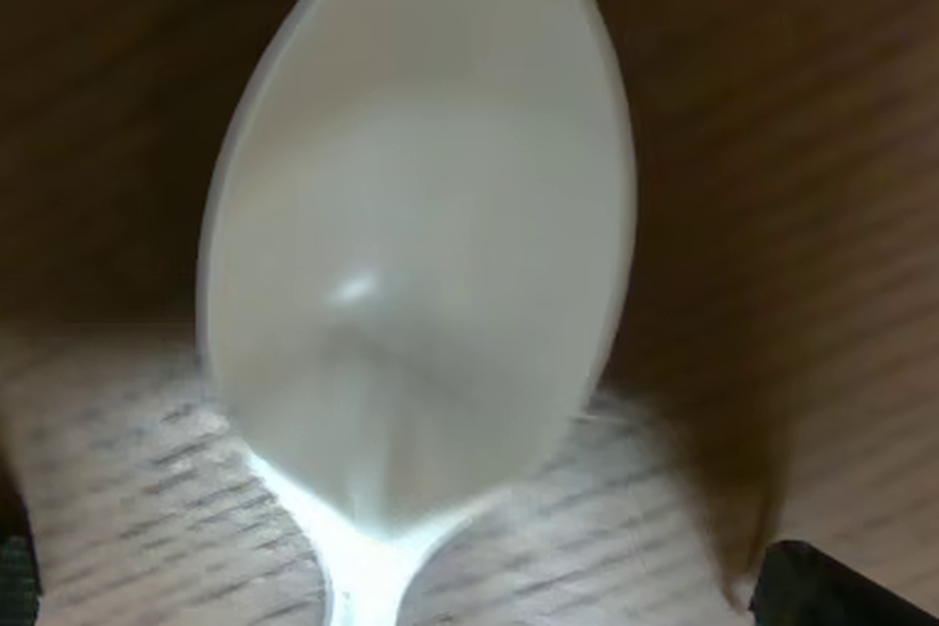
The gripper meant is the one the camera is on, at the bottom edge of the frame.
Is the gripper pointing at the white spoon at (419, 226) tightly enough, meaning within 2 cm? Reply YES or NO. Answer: NO.
